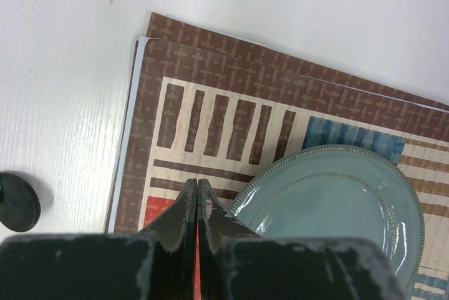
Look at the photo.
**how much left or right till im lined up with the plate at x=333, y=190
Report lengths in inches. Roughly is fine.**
Right 5 inches

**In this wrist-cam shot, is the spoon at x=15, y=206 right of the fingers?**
No

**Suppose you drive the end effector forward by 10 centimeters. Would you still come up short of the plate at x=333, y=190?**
No

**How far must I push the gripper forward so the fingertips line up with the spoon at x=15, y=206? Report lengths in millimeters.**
Roughly 25 millimeters

